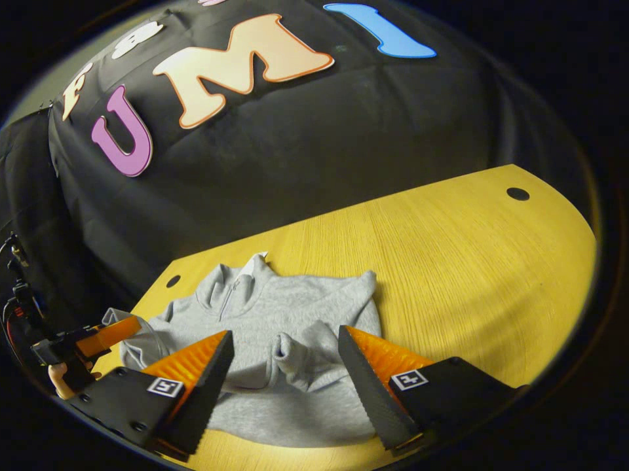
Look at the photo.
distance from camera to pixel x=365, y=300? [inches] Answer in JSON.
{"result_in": 8.8}
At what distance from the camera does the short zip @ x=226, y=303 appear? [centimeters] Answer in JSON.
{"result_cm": 30.5}
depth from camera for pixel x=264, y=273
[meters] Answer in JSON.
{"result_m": 0.344}
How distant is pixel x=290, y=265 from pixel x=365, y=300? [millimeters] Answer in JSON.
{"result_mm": 183}
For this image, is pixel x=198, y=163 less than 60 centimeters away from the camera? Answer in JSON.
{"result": true}
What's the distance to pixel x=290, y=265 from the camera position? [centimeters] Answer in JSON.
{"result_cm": 37.4}
